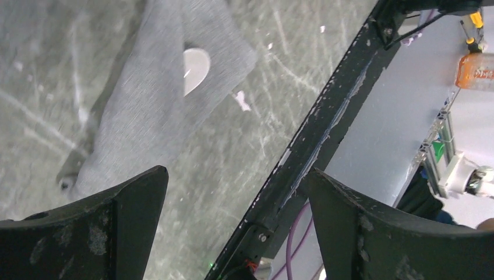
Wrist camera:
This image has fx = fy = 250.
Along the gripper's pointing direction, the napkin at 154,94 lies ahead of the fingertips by 104 mm.
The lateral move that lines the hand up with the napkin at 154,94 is 82 mm left.
